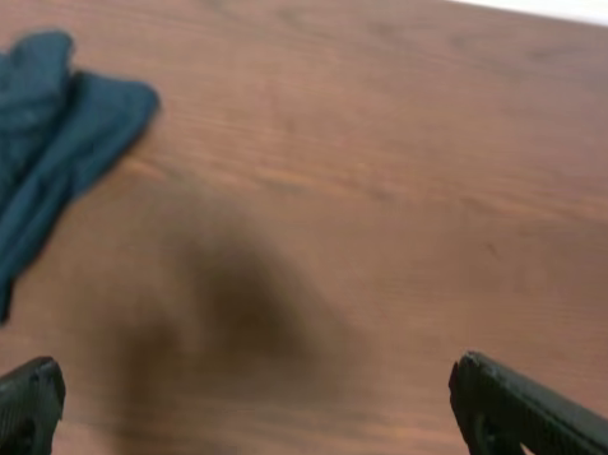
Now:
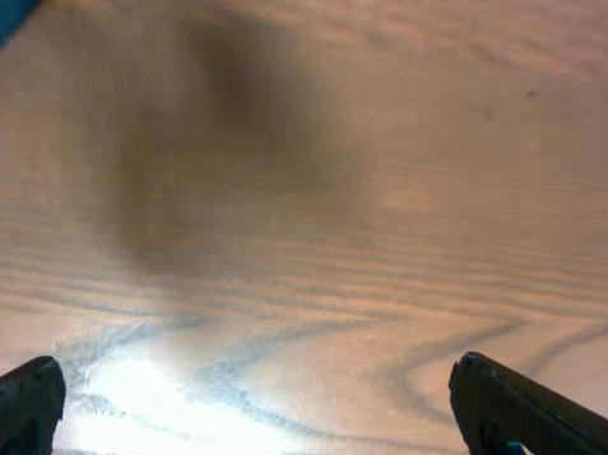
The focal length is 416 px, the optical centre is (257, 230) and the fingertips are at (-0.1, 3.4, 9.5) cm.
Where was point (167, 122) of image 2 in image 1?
[205, 260]
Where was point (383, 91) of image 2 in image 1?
[390, 232]
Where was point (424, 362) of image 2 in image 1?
out of view
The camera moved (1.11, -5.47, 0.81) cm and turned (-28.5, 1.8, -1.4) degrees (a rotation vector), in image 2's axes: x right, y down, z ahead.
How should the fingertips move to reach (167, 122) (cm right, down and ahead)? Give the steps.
In image 1: (205, 260)
Lens distortion: small
Without the rotation = (205, 260) rotated by (28.5, -1.8, 1.4) degrees = (188, 39)
Shift in y = 39 − 122 = -83 px
Pixels from centre = 39 − 230 = -191 px
Depth = (focal length × move down − pixels from centre × move ahead) / shift = (416 × (-5.47) − (-191) × 0.81) / (-83) = (-2275.52 − (-154.71)) / (-83) = -2120.81 / (-83) = 25.6 cm
Right of the camera = (x − centre x) × depth / focal length = (167 − 257) × 25.6 / 416 = -5.5 cm
Down from the camera = (y − centre y) × depth / focal length = (122 − 230) × 25.6 / 416 = -6.6 cm
From the fingertips = (right, down, depth) − fingertips = (-5.5, -6.6, 25.6) − (-0.1, 3.4, 9.5) = (-5.4, -10.0, 16.1) cm
Between the fingers? no
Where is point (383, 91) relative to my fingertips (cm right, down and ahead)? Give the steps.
In image 1: (390, 232)
Lens distortion: small
Without the rotation = (390, 232) rotated by (28.5, -1.8, 1.4) degrees = (395, 12)
Shift in y = 12 − 91 = -79 px
Pixels from centre = 12 − 230 = -218 px
Depth = (focal length × move down − pixels from centre × move ahead) / shift = (416 × (-5.47) − (-218) × 0.81) / (-79) = (-2275.52 − (-176.58)) / (-79) = -2098.94 / (-79) = 26.6 cm
Right of the camera = (x − centre x) × depth / focal length = (383 − 257) × 26.6 / 416 = 8.1 cm
Down from the camera = (y − centre y) × depth / focal length = (91 − 230) × 26.6 / 416 = -8.9 cm
From the fingertips = (right, down, depth) − fingertips = (8.1, -8.9, 26.6) − (-0.1, 3.4, 9.5) = (8.2, -12.3, 17.1) cm
Between the fingers? no
